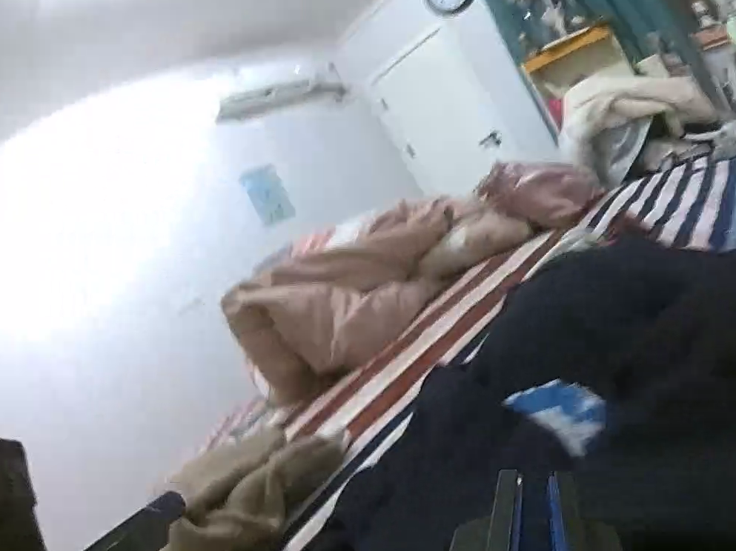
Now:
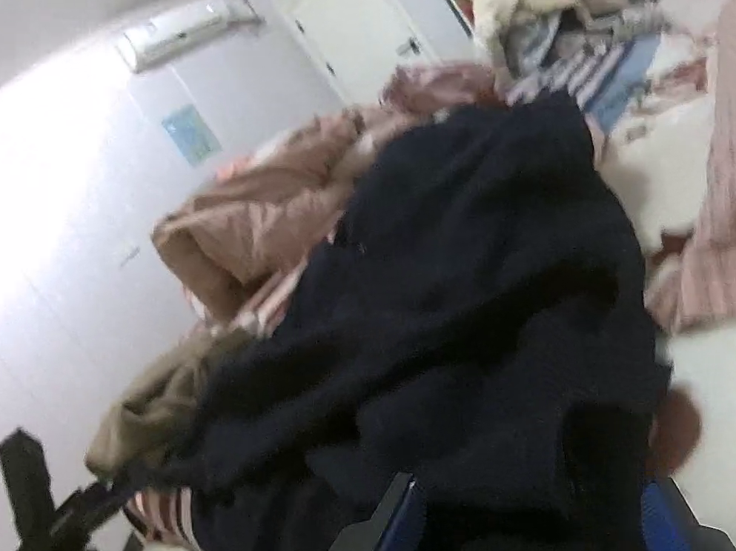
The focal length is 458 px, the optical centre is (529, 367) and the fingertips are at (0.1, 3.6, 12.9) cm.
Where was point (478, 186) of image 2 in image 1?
[708, 357]
